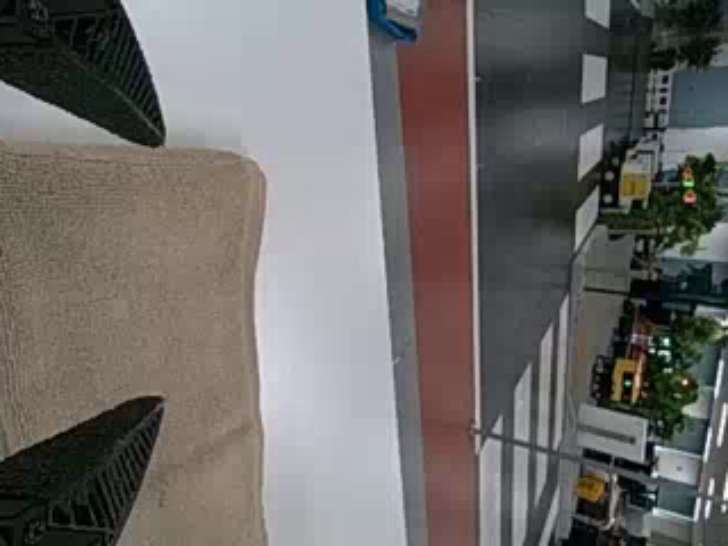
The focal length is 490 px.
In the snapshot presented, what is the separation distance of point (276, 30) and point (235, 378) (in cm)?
27.3

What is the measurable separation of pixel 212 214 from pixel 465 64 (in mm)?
2820

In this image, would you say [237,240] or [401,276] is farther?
[401,276]

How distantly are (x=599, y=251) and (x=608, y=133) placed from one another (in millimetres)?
2056

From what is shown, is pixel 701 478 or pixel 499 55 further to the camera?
pixel 701 478

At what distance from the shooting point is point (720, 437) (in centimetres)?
1209.6

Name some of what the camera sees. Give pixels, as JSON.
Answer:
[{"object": "towel", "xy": [126, 262]}]

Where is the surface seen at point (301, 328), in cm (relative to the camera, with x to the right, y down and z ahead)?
(-5.7, 5.0, 44.7)

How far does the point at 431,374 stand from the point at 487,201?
130.0 centimetres

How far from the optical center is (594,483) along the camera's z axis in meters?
8.28

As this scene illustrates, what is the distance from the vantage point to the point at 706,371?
12.48 meters

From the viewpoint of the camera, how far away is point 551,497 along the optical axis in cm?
699.9

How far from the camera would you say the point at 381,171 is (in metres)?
2.13

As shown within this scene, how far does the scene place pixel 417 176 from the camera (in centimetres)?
244.0

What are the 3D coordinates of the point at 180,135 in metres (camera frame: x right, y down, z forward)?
(-0.121, -0.091, 0.322)

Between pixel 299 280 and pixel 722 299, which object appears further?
pixel 722 299

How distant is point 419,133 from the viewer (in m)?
2.41

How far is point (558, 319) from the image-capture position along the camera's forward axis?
6086mm
